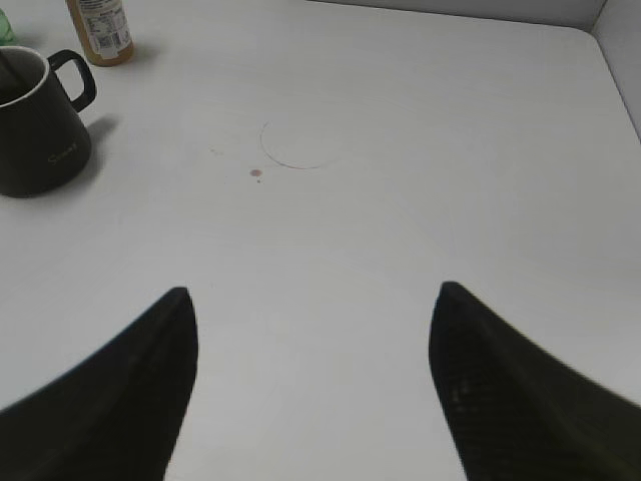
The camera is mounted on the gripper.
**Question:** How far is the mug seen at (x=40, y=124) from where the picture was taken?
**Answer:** 368 mm

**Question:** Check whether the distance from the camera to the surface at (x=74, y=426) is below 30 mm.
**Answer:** no

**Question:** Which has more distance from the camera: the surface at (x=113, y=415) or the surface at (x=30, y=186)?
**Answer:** the surface at (x=30, y=186)

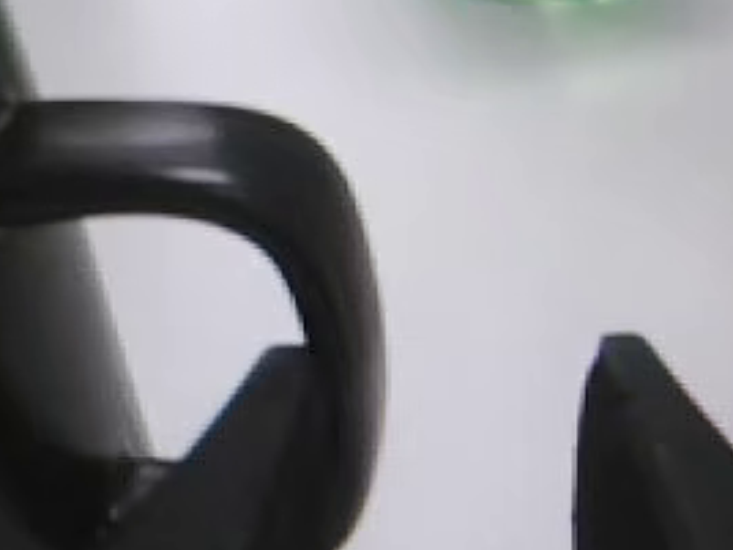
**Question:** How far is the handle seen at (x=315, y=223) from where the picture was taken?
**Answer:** 112 mm

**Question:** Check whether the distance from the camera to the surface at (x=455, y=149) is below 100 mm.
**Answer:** no

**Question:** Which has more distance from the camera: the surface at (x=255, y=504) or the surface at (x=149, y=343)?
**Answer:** the surface at (x=149, y=343)

